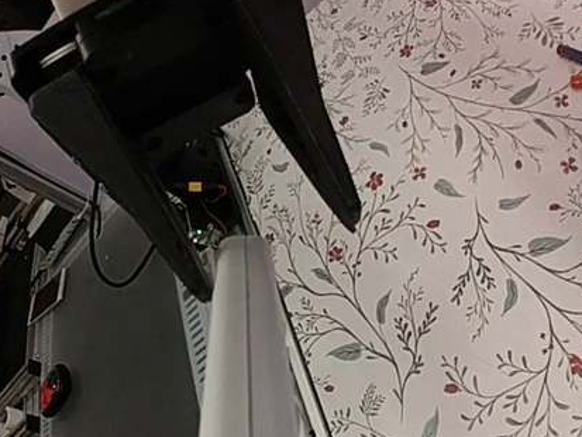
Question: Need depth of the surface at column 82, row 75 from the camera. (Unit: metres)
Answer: 0.132 metres

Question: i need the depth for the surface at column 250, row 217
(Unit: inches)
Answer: 21.1 inches

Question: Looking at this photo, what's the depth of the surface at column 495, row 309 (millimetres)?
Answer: 313 millimetres

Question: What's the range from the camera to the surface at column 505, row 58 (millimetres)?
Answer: 403 millimetres

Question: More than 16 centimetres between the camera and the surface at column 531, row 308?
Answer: yes

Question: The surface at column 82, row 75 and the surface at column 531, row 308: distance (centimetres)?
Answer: 29.7 centimetres

